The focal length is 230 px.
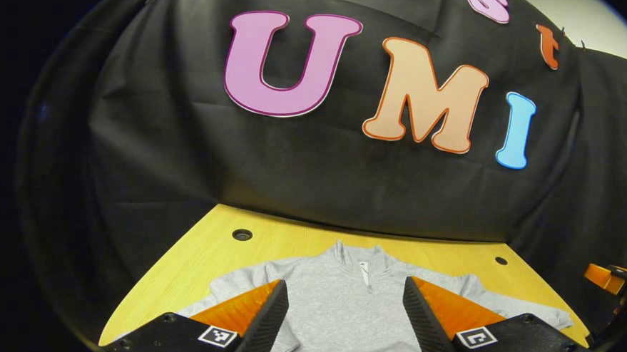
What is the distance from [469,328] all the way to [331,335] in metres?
0.298

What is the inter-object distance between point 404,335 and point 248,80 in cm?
68.1

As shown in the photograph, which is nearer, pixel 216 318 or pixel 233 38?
pixel 216 318

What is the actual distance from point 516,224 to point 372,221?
565mm

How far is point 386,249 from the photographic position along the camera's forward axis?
55.7cm

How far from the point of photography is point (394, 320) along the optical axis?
30.5 centimetres

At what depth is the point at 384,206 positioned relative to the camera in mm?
590

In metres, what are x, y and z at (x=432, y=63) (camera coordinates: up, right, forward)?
(0.317, 0.274, 0.436)

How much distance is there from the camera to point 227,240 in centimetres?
50.8

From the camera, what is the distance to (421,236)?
61.9 cm

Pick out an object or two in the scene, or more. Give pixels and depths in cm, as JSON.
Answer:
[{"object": "grey zip-neck sweater", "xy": [349, 337], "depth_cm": 27.0}, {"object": "yellow wooden table", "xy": [206, 255], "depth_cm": 43.8}]

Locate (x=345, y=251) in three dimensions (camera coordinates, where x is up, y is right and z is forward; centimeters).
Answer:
(-20.3, 7.3, 51.2)

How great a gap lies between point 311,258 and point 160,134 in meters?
0.556

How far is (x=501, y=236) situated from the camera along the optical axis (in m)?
0.588

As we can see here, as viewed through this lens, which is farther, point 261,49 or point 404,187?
point 404,187

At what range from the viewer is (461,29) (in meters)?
0.392

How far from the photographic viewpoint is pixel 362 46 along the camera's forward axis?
1.446 feet

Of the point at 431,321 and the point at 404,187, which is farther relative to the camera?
the point at 404,187
